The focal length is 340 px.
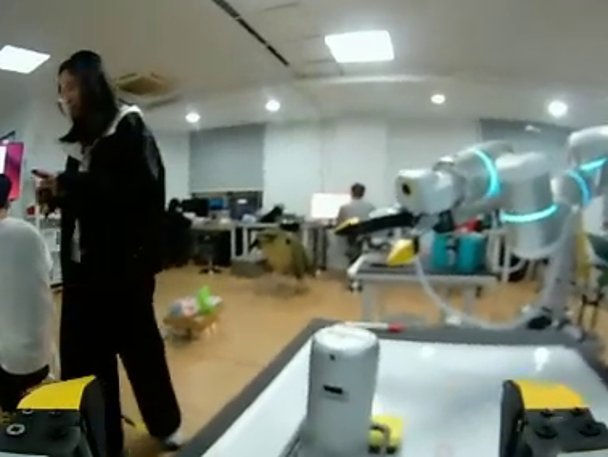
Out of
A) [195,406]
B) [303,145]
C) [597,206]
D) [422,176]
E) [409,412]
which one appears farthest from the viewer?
[303,145]

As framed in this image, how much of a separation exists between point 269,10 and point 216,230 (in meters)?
3.752

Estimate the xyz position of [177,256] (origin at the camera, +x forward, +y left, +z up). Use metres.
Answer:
(5.433, 2.114, -0.464)

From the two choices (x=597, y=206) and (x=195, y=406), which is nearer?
(x=195, y=406)

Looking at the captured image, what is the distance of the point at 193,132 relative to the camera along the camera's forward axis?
5.750 metres

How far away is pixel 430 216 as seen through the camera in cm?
51.9

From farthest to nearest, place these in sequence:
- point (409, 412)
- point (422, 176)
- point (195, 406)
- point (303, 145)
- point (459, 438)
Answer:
point (303, 145) → point (195, 406) → point (422, 176) → point (409, 412) → point (459, 438)

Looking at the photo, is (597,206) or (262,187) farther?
(262,187)

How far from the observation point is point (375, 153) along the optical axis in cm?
489.0

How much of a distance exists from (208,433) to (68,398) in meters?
0.374

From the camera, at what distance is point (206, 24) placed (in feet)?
8.197

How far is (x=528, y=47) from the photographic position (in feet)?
7.961

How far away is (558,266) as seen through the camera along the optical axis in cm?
178.1

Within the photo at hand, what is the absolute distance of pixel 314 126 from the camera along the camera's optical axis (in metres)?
5.130

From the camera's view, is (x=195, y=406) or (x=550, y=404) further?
(x=195, y=406)

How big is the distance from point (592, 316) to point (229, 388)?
106.68 inches

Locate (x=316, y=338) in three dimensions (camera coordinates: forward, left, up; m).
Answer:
(0.225, -0.008, -0.075)

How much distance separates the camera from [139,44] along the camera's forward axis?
8.662 feet

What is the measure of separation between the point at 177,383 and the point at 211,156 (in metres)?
4.473

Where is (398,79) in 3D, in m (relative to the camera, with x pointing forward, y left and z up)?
(3.664, -1.107, 1.768)

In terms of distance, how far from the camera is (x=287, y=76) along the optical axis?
3818mm

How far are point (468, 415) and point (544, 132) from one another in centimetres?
528.4

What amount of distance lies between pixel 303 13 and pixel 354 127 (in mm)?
2661
